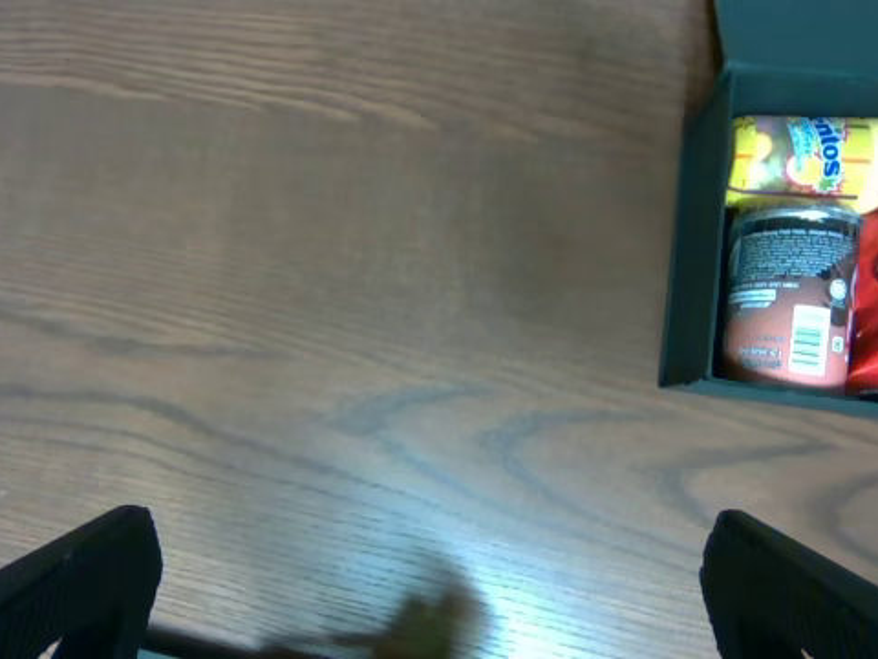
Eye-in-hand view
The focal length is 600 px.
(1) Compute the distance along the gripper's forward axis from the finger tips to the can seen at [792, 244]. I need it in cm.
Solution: Something like 24.9 centimeters.
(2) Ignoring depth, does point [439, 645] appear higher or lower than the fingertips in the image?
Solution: Point [439, 645] is lower in the image.
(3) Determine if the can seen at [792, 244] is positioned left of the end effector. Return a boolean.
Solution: False
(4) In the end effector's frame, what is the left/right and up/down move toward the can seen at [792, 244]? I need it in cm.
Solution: Move 20.7 centimeters right and 3.1 centimeters down.
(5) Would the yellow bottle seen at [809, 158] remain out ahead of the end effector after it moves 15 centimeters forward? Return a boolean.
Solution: True
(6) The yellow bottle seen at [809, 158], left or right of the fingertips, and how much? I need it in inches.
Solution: 8.9 inches right.
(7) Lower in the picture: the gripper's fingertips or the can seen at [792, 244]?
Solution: In the picture, the gripper's fingertips appear lower than the can seen at [792, 244].
